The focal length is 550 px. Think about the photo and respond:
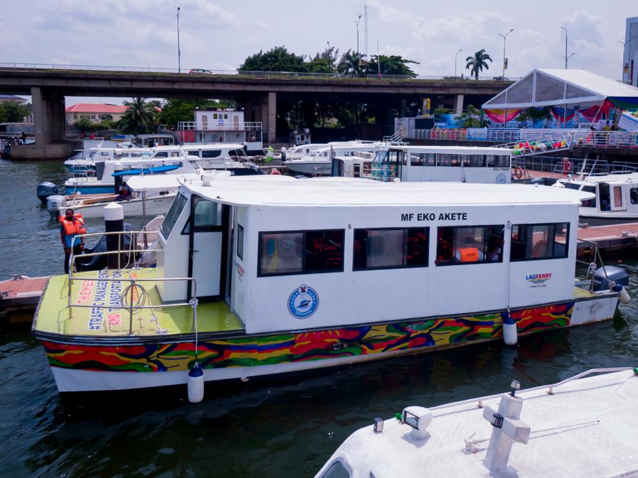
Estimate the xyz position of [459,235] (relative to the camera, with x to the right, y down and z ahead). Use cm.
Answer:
(267, -7, 1054)

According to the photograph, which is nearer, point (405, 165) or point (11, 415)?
point (11, 415)

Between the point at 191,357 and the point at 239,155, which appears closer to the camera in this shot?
the point at 191,357

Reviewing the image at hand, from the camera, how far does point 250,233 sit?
8978 millimetres

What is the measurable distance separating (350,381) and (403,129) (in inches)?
2062

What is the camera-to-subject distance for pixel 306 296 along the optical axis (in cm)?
952

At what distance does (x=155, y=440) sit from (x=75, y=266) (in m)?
5.61

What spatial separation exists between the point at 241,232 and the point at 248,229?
0.52 meters

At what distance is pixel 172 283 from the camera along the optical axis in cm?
992

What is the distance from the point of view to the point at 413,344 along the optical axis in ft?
34.3

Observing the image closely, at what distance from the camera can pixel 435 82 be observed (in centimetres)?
7061

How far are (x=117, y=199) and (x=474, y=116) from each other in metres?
45.3

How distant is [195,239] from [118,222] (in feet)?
19.0

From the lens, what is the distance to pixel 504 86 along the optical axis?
72348mm

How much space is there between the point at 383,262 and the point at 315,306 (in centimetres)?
150

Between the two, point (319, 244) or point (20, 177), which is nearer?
point (319, 244)

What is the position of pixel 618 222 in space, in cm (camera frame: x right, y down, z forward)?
(1232, -69, 2277)

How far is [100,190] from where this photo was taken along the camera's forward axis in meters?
32.0

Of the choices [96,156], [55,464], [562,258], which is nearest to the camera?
[55,464]

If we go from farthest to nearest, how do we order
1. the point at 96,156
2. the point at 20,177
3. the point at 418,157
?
the point at 20,177, the point at 96,156, the point at 418,157

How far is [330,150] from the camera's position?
39530mm

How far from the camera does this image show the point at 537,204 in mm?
10987

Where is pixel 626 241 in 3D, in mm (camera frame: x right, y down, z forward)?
(10980, 92, 19816)
